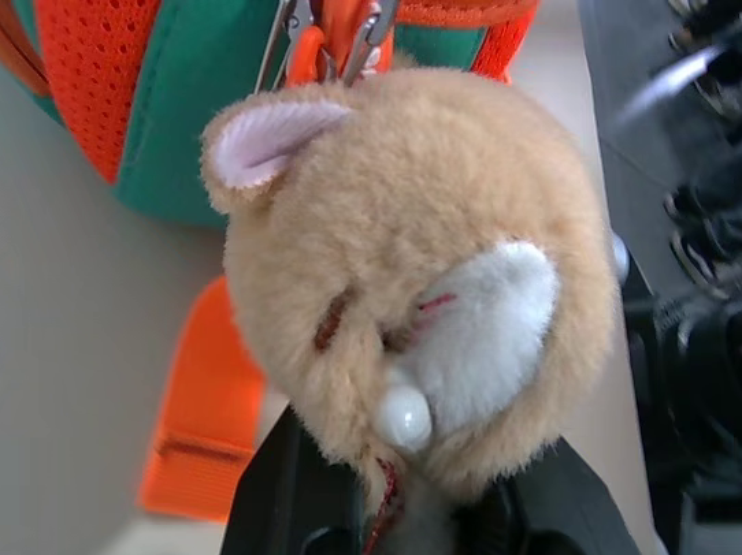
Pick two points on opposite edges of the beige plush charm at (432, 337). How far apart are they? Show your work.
Actual size ≈ 4.2 cm
Endpoints: (268, 375), (614, 297)
Size in pixels = √((614 - 268)² + (375 - 297)²) = 355 px
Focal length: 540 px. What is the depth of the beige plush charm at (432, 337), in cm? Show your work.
Depth = focal length · actual size / size in pixels = 540 · 4.2 / 355 = 6.4 cm
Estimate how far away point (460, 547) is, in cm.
7.0
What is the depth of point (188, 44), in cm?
11.3
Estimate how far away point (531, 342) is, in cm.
6.1
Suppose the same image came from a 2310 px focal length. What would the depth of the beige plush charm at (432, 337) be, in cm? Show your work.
Depth = focal length · actual size / size in pixels = 2310 · 4.2 / 355 = 27.3 cm
